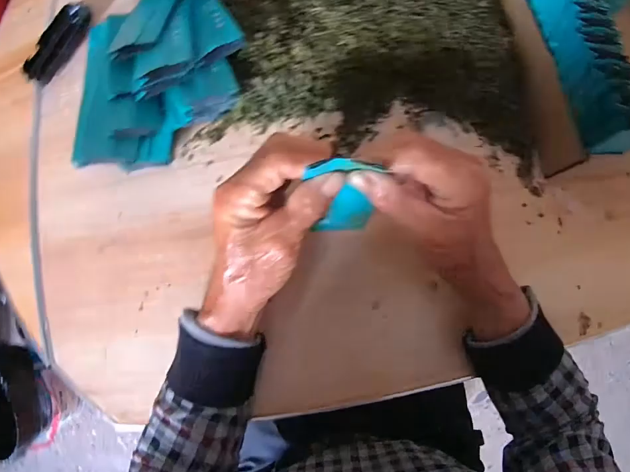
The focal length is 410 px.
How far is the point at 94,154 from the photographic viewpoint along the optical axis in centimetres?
33.9

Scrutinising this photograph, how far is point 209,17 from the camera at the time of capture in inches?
14.45

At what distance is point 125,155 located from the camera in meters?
0.351

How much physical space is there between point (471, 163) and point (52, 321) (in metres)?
0.424

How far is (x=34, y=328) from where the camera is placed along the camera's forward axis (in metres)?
0.359

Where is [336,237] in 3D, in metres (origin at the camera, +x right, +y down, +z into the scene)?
(0.021, 0.001, 0.392)

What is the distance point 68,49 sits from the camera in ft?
1.264

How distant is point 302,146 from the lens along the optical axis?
0.271 m

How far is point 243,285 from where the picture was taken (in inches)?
11.10

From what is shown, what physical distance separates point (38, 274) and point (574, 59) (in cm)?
57.3

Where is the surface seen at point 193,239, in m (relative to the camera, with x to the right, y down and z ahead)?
(-0.114, 0.003, 0.372)

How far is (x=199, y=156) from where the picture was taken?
1.255ft

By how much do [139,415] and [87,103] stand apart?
0.315 meters

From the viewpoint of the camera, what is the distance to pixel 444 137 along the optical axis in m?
0.390

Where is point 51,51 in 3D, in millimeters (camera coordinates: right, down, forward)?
(-317, -218, 375)

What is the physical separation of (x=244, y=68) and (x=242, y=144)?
0.075 metres
